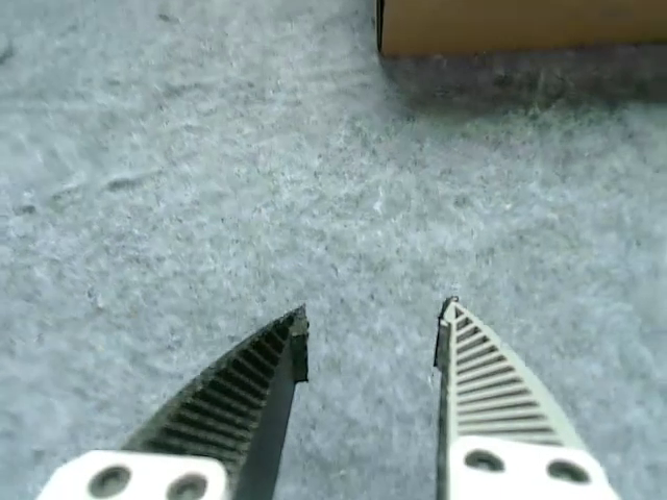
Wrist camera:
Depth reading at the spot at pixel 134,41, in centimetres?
18.9
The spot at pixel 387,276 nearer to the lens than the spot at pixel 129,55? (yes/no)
Yes
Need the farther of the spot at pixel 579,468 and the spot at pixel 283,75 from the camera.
spot at pixel 283,75
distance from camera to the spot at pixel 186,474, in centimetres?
7.3
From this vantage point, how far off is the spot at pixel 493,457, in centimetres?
7.7
